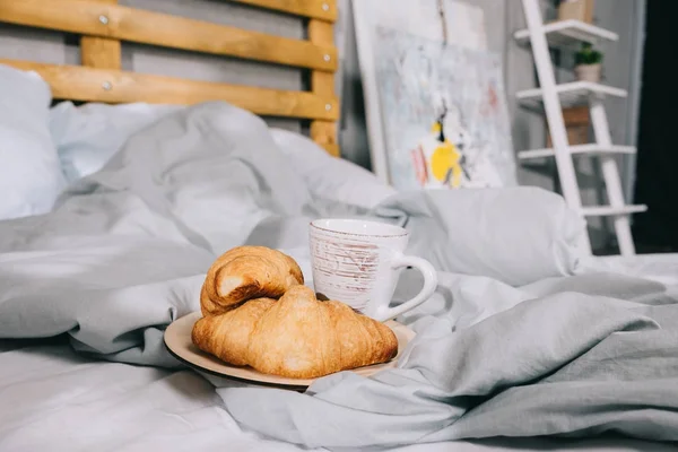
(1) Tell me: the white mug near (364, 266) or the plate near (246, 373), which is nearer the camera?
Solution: the plate
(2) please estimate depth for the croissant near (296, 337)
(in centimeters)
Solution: 66 cm
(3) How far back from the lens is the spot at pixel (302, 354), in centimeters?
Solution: 66 cm
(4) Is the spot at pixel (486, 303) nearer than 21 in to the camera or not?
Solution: no
